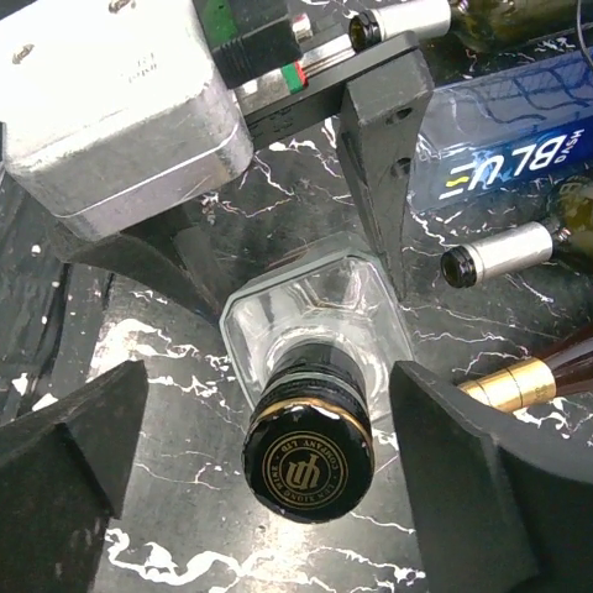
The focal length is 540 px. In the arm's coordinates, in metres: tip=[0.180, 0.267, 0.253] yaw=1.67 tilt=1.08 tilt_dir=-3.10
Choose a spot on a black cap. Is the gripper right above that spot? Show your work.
Black cap: pixel (307, 441)
Spot straight below the gripper: (267, 370)
Offset right in the image ≈ 0.004 m
Offset up in the image ≈ -0.018 m
Image right, in the arm's axes = (cos(yaw), sin(yaw)) = (cos(1.67), sin(1.67)) = (-0.099, 0.995)
Image up, in the arm's axes = (-sin(yaw), cos(yaw)) = (-0.995, -0.099)
Move = offset right × image right + offset up × image up = 0.004 × (-0.099, 0.995) + (-0.018) × (-0.995, -0.099) = (0.018, 0.006) m
Target = tip + move = (0.180, 0.267) + (0.018, 0.006) = (0.198, 0.273) m
Length of the move = √(0.018² + 0.006²) = 0.019 m
Lined up (within 0.02 m)? 0.019 < 0.02, so yes
